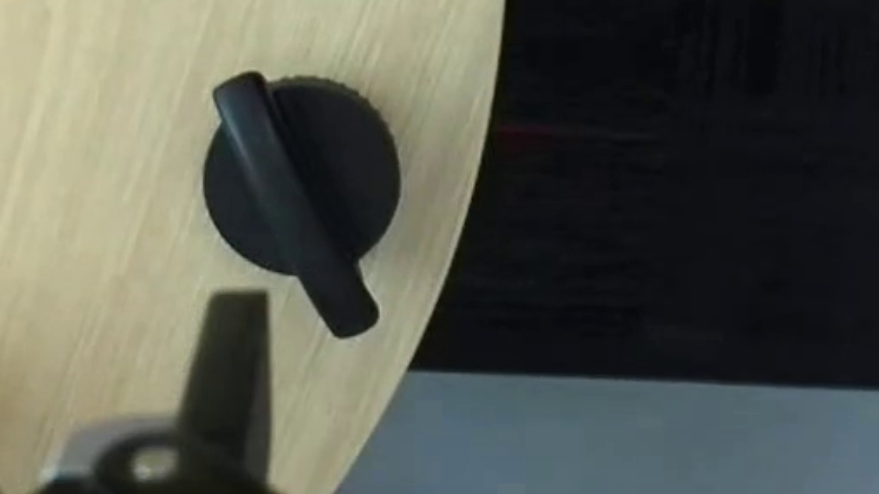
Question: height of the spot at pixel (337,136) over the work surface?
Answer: Its height is 21 millimeters.

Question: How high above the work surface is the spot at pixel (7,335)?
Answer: It's 0 millimeters up.

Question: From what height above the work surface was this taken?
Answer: It's 444 millimeters up.

